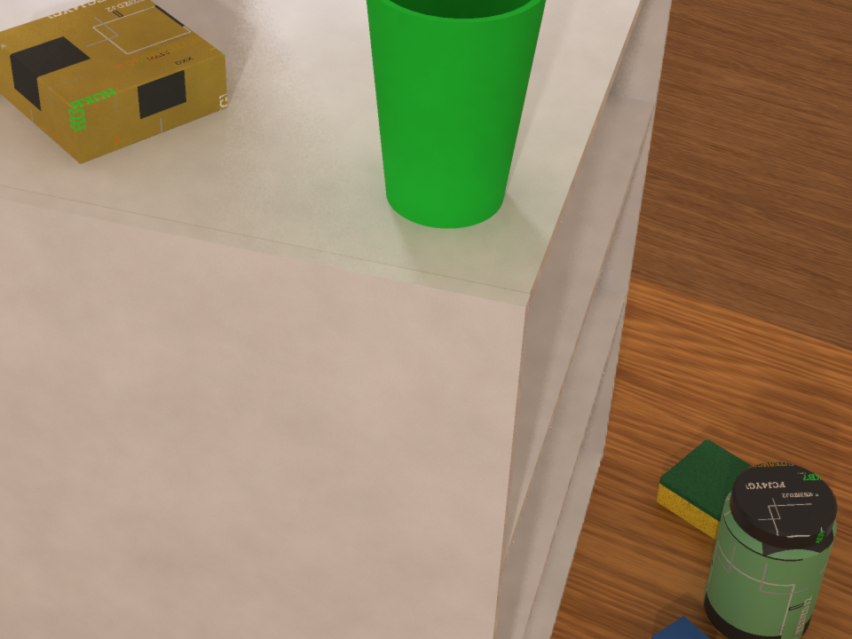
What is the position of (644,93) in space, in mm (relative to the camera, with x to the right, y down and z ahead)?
(143, -147, 1048)

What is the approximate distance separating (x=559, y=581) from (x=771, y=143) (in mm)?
1915

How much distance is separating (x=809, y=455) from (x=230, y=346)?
2.334 ft

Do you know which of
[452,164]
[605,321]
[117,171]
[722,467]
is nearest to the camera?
[452,164]

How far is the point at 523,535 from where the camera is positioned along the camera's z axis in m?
0.969

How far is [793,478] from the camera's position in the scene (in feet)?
3.561

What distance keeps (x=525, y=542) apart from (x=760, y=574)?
0.197 meters

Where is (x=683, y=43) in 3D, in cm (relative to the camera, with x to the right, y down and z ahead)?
(51.1, -54.8, 318.8)

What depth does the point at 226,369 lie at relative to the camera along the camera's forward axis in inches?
27.34

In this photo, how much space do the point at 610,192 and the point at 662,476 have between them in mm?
319

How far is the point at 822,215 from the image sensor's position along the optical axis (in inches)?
108.36

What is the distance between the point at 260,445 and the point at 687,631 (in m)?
0.477

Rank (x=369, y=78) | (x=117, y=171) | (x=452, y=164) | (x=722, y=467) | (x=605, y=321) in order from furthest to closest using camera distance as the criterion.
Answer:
(x=722, y=467), (x=605, y=321), (x=369, y=78), (x=117, y=171), (x=452, y=164)

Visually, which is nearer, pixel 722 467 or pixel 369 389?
pixel 369 389

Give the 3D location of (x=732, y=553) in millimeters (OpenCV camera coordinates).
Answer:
(206, 157, 1079)

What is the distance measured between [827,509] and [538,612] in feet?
0.701

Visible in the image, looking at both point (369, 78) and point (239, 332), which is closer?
point (239, 332)

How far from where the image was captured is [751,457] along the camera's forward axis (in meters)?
1.270

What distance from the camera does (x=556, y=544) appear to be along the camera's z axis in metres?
1.180

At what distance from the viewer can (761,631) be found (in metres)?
1.103

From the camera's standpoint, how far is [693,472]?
3.992 feet

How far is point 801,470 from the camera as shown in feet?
3.581
